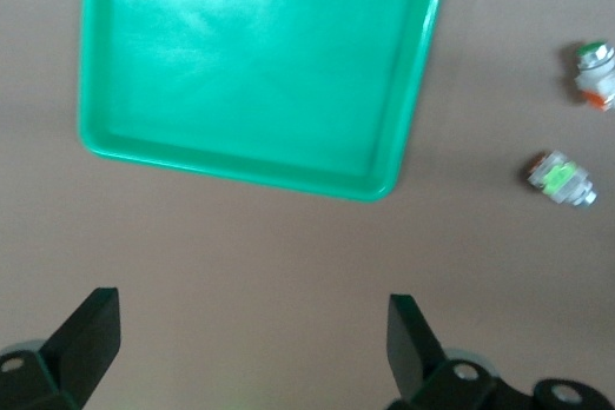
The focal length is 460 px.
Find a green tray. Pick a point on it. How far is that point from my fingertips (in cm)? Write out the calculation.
Where the fingertips would meet: at (254, 319), depth ≈ 16.4 cm
Green tray: at (256, 52), depth ≈ 46.9 cm
Ahead = object depth − fingertip depth = 46.9 − 16.4 = 30.5 cm
Right of the fingertips ≈ -1.7 cm
Down from the fingertips ≈ -15.9 cm
Straight-line distance = √(ahead² + right² + down²) = √(30.5² + (-1.7)² + (-15.9)²) = 34.4 cm
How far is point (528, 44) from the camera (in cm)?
45.6
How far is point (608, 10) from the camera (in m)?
0.444
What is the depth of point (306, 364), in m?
0.584
